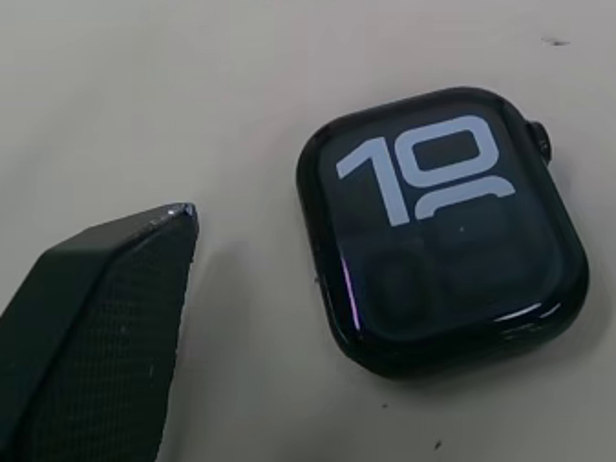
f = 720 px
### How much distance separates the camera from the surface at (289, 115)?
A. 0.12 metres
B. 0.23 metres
A

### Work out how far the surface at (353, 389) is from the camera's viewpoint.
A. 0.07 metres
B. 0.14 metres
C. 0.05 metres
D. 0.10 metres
D

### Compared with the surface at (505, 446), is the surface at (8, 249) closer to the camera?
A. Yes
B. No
B

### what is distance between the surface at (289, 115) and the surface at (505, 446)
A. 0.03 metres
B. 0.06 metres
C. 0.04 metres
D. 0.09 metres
B

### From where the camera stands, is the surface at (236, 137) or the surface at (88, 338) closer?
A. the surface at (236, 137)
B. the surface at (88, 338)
B

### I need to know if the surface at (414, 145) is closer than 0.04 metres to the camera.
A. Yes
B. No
B

